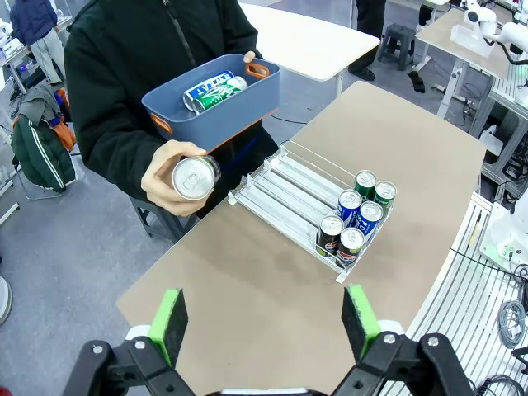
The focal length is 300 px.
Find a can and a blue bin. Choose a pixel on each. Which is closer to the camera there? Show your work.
Can: pixel (331, 228), depth ≈ 61.7 cm
Blue bin: pixel (213, 127), depth ≈ 55.5 cm
Comparison: 55.5 < 61.7
Closer: blue bin
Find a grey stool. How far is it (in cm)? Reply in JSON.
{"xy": [397, 33], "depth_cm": 256.5}
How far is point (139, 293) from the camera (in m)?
0.687
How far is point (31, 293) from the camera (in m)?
1.555
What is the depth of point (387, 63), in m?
2.822
